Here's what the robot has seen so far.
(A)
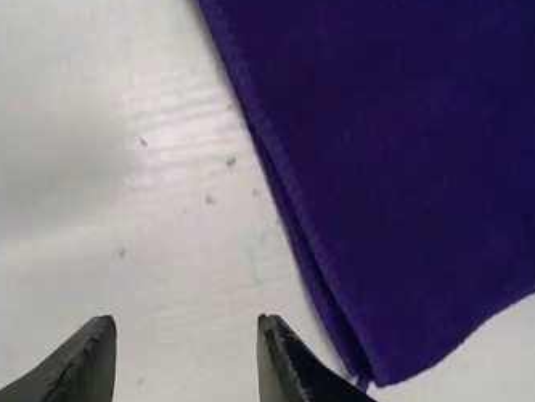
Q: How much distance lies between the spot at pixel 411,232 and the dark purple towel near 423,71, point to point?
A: 66 mm.
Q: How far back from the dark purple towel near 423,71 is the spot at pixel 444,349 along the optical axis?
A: 55 mm.
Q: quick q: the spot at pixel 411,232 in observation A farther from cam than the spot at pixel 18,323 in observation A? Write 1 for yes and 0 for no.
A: 1
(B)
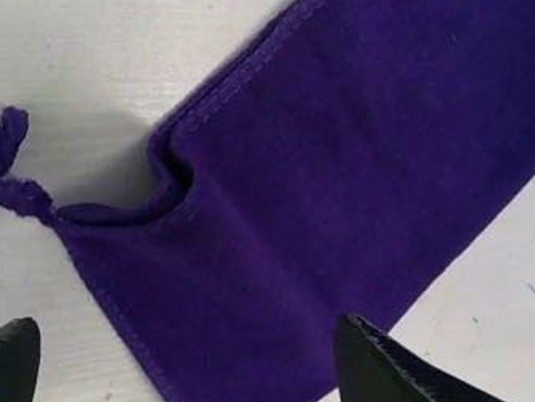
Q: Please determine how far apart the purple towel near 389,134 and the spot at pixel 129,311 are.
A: 116 mm.
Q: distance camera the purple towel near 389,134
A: 241 mm.
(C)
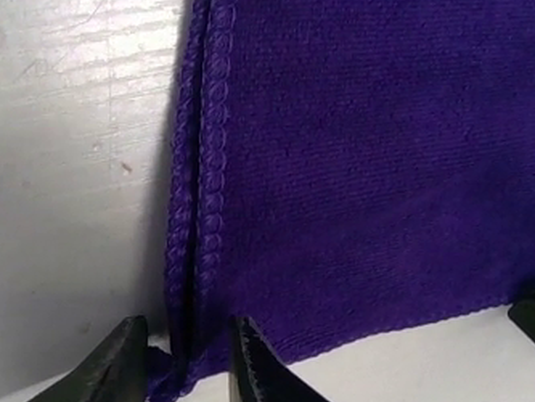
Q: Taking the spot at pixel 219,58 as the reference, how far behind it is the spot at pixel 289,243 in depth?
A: 34 mm.
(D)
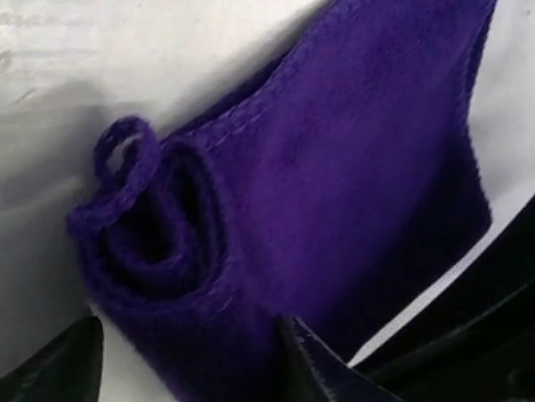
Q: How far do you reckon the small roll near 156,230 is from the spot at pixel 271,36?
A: 52 mm.
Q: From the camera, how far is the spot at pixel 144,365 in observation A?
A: 237 mm.
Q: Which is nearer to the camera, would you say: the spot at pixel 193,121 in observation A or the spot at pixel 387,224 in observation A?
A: The spot at pixel 193,121 in observation A.
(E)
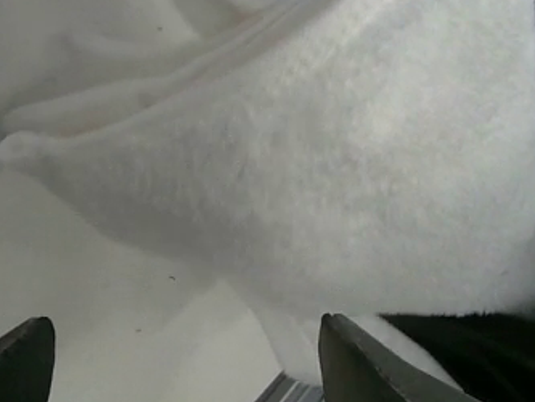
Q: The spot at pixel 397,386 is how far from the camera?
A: 99 mm.
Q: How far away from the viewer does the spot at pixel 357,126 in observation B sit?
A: 232 mm.
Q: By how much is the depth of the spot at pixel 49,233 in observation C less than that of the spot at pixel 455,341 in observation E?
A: 101 mm.
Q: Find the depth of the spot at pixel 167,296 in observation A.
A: 232 mm.
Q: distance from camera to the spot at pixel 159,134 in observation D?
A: 133 mm.
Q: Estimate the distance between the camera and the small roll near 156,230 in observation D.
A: 128 mm.
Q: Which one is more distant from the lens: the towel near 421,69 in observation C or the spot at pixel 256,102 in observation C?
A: The towel near 421,69 in observation C.
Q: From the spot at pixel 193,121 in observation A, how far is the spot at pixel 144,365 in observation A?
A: 96 mm.
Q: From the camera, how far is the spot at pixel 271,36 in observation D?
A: 144 mm.
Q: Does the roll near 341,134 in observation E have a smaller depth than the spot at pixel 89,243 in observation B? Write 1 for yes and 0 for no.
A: 1
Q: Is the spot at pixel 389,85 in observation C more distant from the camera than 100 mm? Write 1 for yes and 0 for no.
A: 1
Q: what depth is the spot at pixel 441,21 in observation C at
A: 152 mm.
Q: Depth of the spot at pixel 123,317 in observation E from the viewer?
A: 288 mm.
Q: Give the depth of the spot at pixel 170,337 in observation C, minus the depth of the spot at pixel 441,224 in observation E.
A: -28 mm.
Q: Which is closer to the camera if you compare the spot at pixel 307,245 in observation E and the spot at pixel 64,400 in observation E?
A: The spot at pixel 307,245 in observation E.
